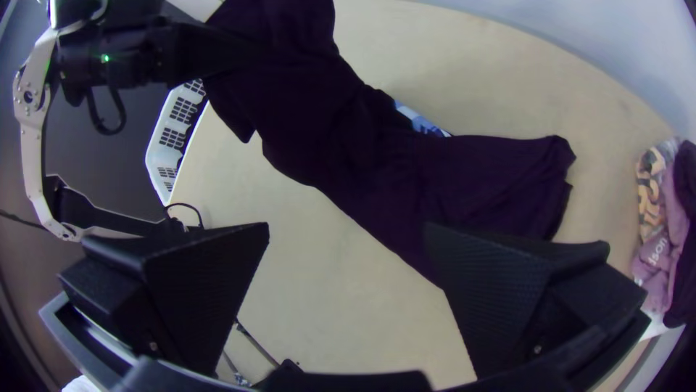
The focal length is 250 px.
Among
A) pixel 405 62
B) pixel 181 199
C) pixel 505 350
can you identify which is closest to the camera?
pixel 505 350

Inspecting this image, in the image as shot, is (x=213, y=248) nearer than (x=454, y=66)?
Yes

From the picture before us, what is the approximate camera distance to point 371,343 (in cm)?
31.4

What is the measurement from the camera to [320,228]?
0.392 m

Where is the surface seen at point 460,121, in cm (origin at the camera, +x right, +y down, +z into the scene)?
(16.0, -6.4, 32.9)

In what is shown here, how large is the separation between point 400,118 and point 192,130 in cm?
97.3

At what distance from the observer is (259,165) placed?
0.478 m

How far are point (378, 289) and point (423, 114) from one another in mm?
267

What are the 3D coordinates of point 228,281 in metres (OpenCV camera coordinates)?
(-0.041, 0.039, 0.071)

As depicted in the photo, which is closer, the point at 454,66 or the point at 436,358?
the point at 436,358

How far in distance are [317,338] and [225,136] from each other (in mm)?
485

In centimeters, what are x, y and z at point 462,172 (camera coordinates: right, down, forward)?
(14.5, 0.7, 29.3)

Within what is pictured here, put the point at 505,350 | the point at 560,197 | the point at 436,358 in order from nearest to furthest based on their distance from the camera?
the point at 505,350, the point at 560,197, the point at 436,358

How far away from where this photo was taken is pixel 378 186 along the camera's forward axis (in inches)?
12.83

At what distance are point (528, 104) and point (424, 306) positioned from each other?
326mm

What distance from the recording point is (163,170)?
0.824 m

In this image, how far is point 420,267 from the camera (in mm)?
301

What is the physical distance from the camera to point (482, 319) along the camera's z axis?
0.060m

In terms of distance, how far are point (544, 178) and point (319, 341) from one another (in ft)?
1.389

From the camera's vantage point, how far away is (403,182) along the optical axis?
31.8cm

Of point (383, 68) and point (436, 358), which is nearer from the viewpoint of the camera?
point (436, 358)

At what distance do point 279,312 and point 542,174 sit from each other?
0.476 metres

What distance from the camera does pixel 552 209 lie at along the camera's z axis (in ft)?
0.753
